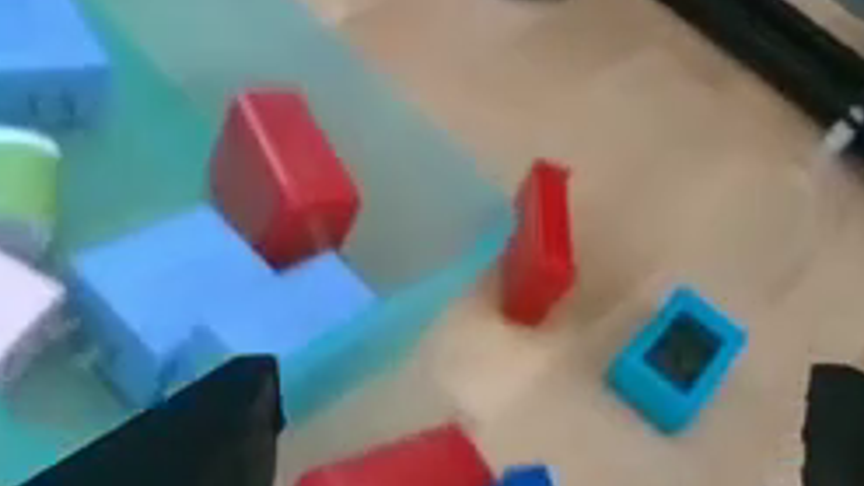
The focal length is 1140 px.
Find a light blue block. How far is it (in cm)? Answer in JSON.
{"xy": [159, 274], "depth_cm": 34.2}
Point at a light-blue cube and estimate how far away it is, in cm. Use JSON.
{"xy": [26, 54], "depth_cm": 39.7}
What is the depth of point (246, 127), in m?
0.375
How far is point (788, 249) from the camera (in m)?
0.553
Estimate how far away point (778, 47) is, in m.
0.674
